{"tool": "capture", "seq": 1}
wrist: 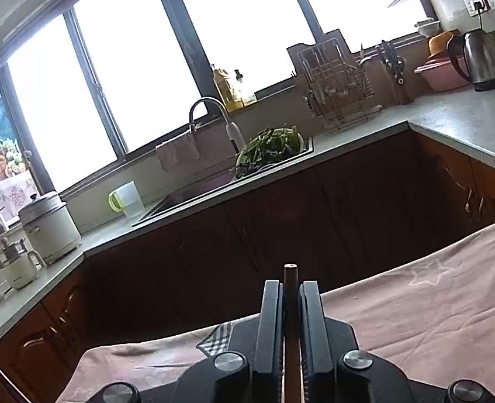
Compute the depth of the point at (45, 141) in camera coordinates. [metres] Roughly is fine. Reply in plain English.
The depth is 2.2 metres.
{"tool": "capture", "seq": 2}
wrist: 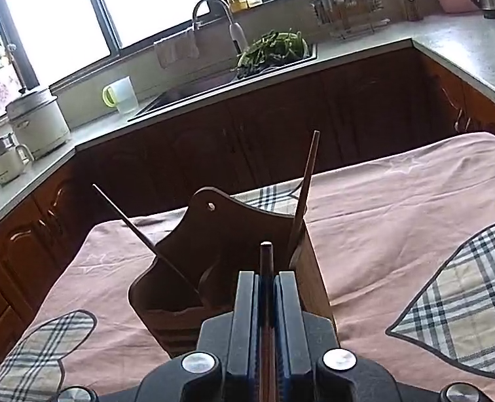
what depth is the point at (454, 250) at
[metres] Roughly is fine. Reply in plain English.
The camera is 0.4 metres from the point at (454, 250).
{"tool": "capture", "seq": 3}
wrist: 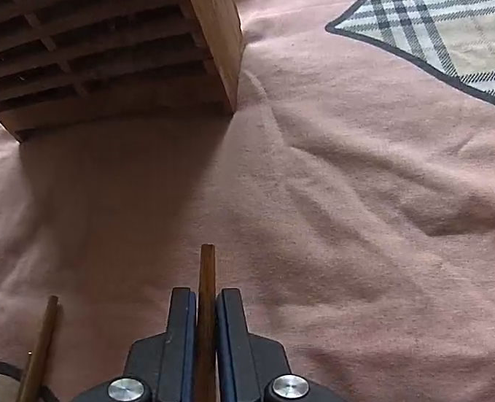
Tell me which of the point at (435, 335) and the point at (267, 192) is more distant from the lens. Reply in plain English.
The point at (267, 192) is the farther one.
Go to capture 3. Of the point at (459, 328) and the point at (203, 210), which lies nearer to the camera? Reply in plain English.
That would be the point at (459, 328).
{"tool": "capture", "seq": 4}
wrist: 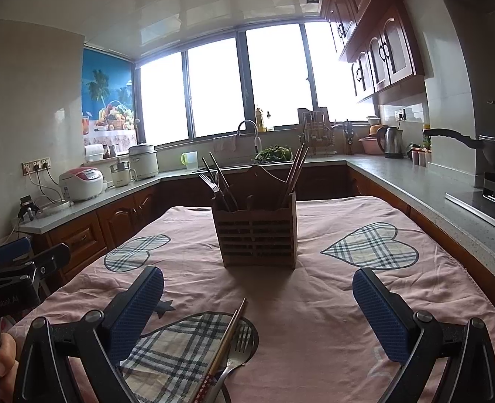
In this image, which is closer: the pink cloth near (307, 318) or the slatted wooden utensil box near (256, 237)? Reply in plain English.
The pink cloth is the nearer one.
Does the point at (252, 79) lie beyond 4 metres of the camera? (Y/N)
N
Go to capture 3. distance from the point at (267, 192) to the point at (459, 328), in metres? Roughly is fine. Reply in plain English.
Looks like 0.1 metres.
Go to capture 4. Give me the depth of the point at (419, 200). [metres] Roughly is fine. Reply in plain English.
Approximately 0.5 metres.
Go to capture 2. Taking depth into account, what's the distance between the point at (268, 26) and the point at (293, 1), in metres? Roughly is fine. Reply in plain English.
My estimate is 0.2 metres.
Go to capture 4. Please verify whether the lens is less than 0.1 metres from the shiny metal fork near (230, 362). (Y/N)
N
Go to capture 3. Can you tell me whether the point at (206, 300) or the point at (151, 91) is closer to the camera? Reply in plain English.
Closer: the point at (206, 300)
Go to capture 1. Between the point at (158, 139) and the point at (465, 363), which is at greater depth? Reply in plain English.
Looks like the point at (158, 139).
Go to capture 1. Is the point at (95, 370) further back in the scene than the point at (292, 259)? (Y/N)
N
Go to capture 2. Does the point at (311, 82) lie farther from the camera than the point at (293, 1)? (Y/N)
N
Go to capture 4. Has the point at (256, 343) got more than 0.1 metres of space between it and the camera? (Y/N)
Y
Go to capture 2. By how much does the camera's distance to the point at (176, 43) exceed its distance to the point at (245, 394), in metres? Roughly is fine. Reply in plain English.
Roughly 1.8 metres farther from the camera.
